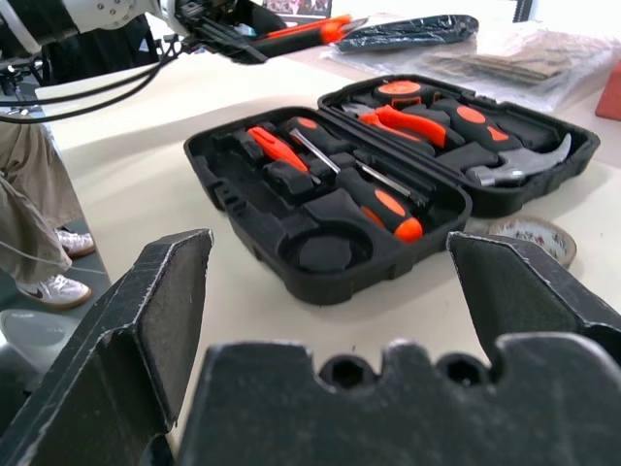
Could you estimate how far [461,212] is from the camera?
25.1cm

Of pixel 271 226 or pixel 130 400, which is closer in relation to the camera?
pixel 130 400

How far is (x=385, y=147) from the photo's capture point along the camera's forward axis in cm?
32.0

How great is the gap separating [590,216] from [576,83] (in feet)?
0.96

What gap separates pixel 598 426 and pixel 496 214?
24.7 centimetres

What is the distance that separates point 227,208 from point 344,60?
18.42 inches

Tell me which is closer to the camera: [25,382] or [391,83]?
[25,382]

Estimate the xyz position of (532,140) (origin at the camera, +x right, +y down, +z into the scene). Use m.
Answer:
(0.190, -0.075, 0.316)

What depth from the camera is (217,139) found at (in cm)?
36.7

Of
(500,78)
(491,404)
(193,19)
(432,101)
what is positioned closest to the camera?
(491,404)

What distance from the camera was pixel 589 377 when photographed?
4.7 cm

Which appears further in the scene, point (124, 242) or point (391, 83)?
point (391, 83)

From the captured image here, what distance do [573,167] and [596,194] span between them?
0.03 m

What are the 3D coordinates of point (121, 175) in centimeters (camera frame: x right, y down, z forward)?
(-18.8, -5.6, 39.0)

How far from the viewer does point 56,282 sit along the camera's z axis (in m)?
1.23

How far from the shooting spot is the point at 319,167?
306 mm

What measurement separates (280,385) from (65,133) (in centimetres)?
57.0

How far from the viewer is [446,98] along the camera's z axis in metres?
0.39

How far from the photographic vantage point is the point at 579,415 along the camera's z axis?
1.69 inches

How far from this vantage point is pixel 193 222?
12.20 inches

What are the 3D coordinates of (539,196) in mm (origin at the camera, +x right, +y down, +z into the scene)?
(175, -25, 283)

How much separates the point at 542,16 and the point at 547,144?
666 mm

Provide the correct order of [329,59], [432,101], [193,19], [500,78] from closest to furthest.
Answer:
[193,19], [432,101], [500,78], [329,59]
